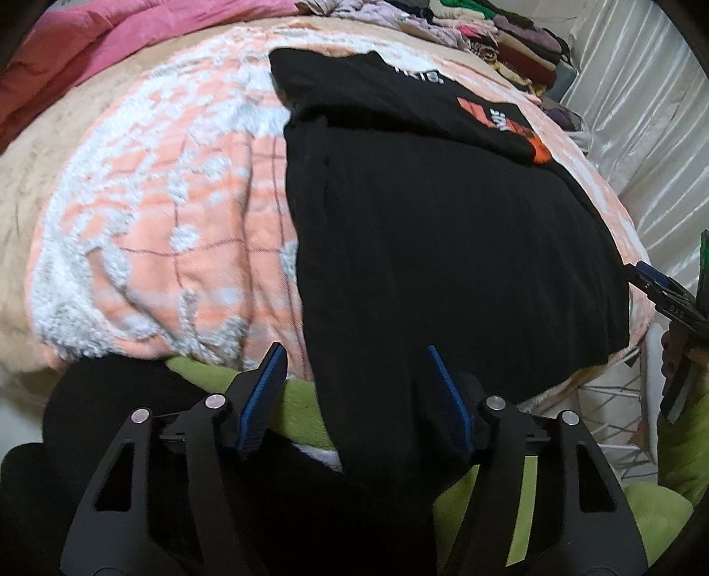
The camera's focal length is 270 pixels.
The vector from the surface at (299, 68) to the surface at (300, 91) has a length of 5.4 cm.
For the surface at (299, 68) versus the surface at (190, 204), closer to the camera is the surface at (190, 204).
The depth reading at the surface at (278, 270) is 14.2 cm.
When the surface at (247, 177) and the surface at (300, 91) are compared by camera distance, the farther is the surface at (300, 91).
